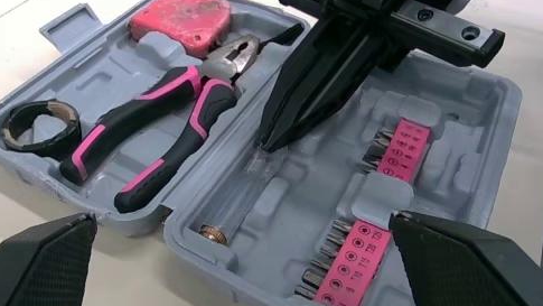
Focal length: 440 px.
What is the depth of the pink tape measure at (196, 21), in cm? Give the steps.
Real size ≈ 6.2 cm
Edge pixels: (145, 8), (228, 30)
Size in pixels = √((228 − 145)² + (30 − 8)²) = 86 px
Depth = focal length × real size / size in pixels = 440 × 6.2 / 86 = 31.7 cm
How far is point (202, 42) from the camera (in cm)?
29.6
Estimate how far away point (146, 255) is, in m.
0.207
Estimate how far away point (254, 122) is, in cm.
23.6
